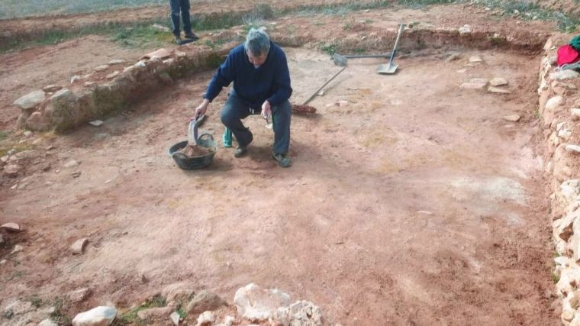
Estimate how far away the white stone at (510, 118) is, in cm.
471.1
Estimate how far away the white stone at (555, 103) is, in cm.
409.8
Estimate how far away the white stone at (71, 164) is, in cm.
421.1
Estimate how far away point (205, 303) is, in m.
2.234
